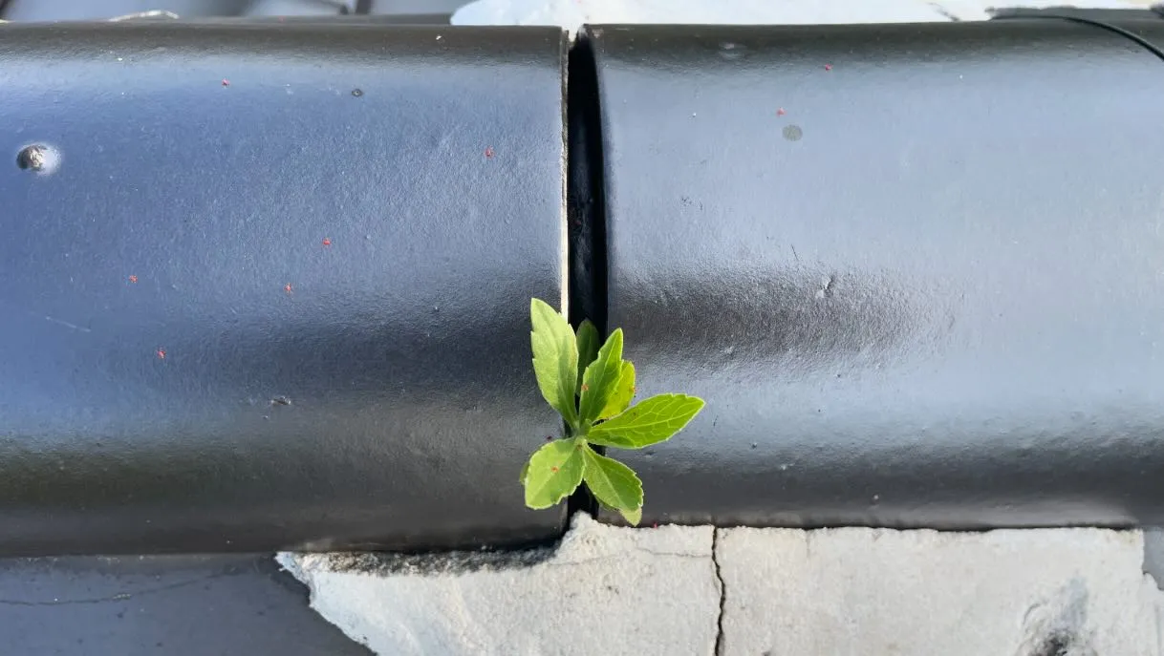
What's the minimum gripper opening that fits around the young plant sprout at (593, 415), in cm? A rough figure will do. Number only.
7

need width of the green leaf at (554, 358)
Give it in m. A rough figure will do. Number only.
0.02

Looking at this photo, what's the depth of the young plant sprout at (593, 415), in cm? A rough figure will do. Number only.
41

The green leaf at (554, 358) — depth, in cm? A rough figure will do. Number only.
40

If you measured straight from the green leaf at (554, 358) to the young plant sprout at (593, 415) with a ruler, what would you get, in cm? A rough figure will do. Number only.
3

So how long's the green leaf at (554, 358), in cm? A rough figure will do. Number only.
5

